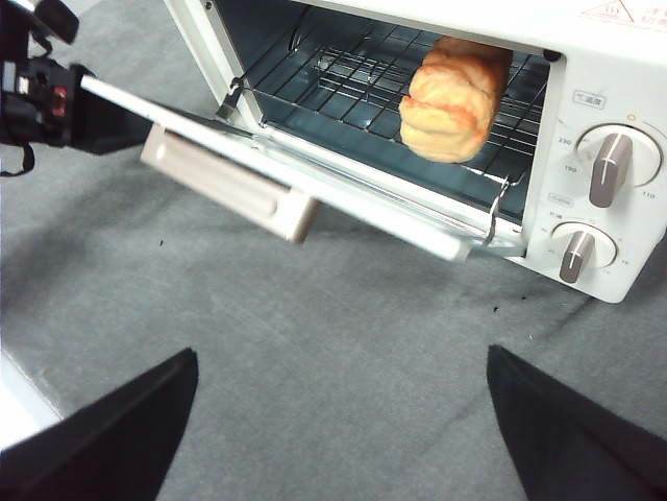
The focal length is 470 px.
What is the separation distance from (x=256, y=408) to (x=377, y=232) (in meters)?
0.177

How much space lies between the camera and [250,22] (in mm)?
403

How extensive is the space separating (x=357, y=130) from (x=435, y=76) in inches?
6.88

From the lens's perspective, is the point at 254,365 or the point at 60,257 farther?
the point at 60,257

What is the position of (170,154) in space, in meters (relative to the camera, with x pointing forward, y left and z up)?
(0.281, 0.102, 0.056)

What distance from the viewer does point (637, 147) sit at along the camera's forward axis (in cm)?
21.0

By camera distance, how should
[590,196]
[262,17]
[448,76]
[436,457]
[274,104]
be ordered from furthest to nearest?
[274,104]
[262,17]
[436,457]
[448,76]
[590,196]

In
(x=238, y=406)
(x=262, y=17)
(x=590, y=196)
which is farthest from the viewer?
(x=262, y=17)

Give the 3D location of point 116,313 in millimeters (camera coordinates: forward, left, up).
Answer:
(424, 203, -58)

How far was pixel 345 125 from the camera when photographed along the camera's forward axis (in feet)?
1.531

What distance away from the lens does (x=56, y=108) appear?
13.91 inches

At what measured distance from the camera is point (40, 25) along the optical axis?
349mm

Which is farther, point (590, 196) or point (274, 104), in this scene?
point (274, 104)

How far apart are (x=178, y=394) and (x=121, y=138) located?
0.341 metres

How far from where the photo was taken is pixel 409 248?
401 millimetres

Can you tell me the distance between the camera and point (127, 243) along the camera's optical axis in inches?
18.48

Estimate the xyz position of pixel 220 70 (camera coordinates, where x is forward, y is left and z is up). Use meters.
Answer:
(0.413, 0.106, 0.156)

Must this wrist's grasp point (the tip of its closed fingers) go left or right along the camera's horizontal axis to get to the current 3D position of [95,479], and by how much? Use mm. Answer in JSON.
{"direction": "left", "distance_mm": 43}

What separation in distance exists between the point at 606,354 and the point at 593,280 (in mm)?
59

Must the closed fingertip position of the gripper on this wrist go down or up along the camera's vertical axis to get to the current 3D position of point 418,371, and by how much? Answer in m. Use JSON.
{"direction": "down", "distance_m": 0.059}

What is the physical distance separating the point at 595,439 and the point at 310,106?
449 mm

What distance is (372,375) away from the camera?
0.347m

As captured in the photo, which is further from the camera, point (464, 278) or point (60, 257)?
point (60, 257)

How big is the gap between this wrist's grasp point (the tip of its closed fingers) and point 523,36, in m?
0.166

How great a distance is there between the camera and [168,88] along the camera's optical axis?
1.995 ft

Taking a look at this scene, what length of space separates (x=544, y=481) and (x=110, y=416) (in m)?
0.085

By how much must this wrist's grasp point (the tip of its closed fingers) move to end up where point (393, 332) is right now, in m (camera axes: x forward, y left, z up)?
(0.239, -0.039, -0.035)
